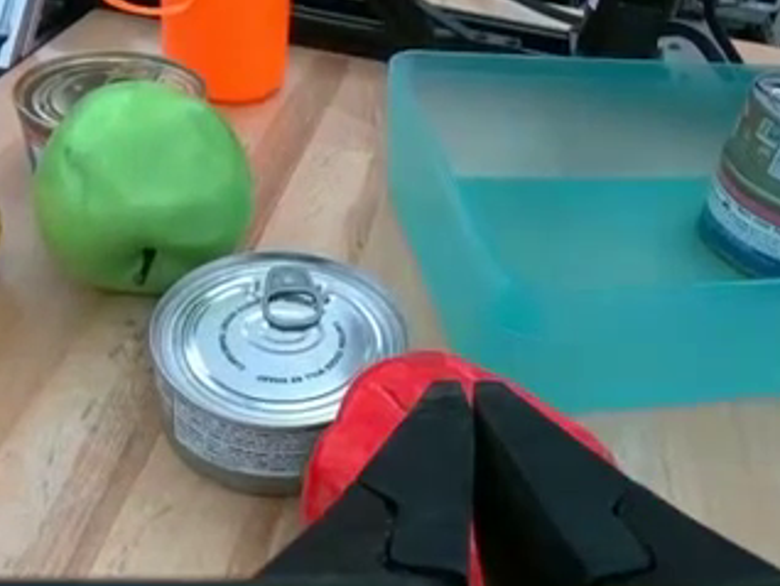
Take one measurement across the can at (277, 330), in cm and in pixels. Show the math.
Actual span: about 8.7 cm
Edges: (183, 457), (329, 261)
Span in pixels = sqrt((329 - 183)^2 + (457 - 261)^2) = 244 px
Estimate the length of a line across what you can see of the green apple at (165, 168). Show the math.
Actual span: about 7.6 cm
Edges: (45, 237), (231, 131)
Span in pixels = sqrt((231 - 45)^2 + (237 - 131)^2) = 214 px
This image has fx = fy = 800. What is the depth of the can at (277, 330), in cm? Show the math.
Depth = focal length * actual span / span in pixels = 800 * 8.7 / 244 = 28.5 cm
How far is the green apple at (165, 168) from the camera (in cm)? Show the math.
Depth = focal length * actual span / span in pixels = 800 * 7.6 / 214 = 28.4 cm
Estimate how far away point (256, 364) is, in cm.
25.1
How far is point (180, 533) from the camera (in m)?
0.237
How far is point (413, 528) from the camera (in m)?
0.065
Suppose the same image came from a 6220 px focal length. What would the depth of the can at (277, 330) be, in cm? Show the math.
Depth = focal length * actual span / span in pixels = 6220 * 8.7 / 244 = 221.8 cm
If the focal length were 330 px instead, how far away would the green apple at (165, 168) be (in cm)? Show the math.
Depth = focal length * actual span / span in pixels = 330 * 7.6 / 214 = 11.7 cm
